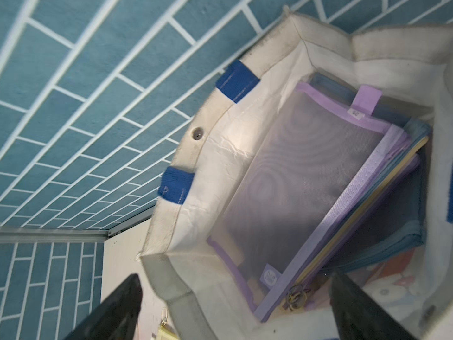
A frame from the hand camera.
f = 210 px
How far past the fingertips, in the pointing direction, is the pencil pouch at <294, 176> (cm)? Approx. 14.4 centimeters
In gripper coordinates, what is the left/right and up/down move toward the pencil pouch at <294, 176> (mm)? 71 millimeters to the right, 36 millimeters down
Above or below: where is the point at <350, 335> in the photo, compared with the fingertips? Below
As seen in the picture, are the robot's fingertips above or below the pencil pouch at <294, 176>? Below
